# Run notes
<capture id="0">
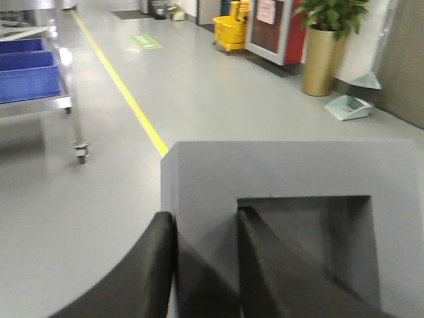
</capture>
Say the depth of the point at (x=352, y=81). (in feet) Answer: approximately 8.8 ft
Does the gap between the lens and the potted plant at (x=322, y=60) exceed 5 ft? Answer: yes
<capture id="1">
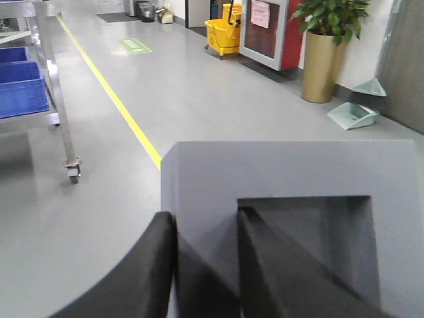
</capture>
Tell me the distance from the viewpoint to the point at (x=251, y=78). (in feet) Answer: approximately 10.8 ft
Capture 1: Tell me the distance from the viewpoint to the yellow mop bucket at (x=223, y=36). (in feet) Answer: approximately 12.0 ft
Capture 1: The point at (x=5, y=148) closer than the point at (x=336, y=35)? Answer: yes
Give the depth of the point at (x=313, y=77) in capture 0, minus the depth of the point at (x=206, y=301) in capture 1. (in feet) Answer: 9.0 ft
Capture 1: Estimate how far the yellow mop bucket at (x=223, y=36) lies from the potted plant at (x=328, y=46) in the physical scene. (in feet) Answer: approximately 4.6 ft
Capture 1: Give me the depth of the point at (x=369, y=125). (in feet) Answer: approximately 8.1 ft
